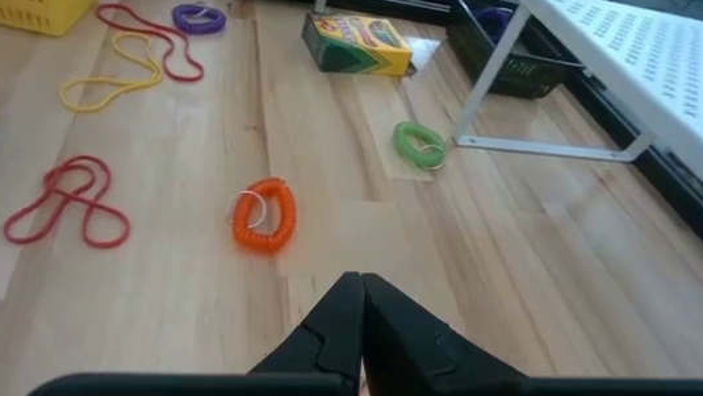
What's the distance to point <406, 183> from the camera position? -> 343 millimeters
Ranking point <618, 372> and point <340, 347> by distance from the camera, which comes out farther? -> point <618, 372>
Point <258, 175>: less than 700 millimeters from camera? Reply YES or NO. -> YES
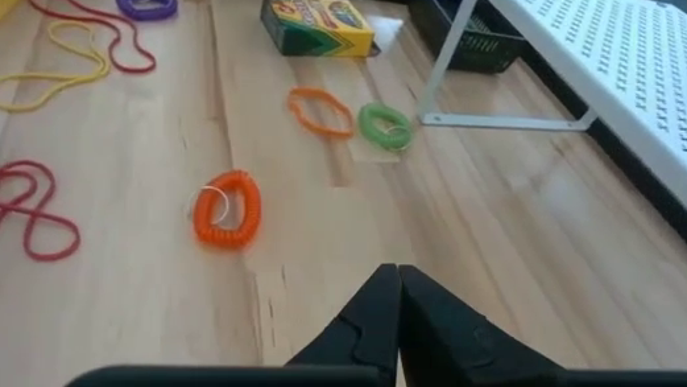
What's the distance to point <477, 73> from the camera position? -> 497 millimeters
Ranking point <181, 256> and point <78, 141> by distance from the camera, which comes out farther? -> point <78, 141>
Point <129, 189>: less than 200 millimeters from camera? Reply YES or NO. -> NO
